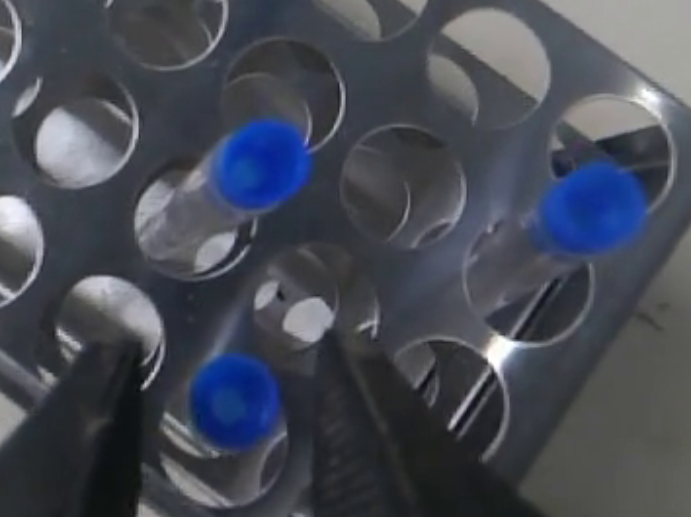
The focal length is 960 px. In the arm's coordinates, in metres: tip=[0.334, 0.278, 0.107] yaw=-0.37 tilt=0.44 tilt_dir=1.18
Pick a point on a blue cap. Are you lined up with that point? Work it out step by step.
Blue cap: pixel (233, 395)
Spot straight below the gripper: (227, 362)
Offset right in the image ~ 0.001 m
Offset up in the image ~ -0.004 m
Image right, in the arm's axes = (cos(yaw), sin(yaw)) = (cos(-0.37), sin(-0.37)) = (0.932, -0.362)
Image up, in the arm's axes = (-sin(yaw), cos(yaw)) = (0.362, 0.932)
Move = offset right * image right + offset up * image up = 0.001 * (0.932, -0.362) + (-0.004) * (0.362, 0.932) = (-0.001, -0.004) m
Target = tip + move = (0.334, 0.278) + (-0.001, -0.004) = (0.333, 0.274) m
Distance to move = sqrt((-0.001)**2 + (-0.004)**2) = 0.004 m
Lined up (within 0.02 m)? 0.004 < 0.02, so yes
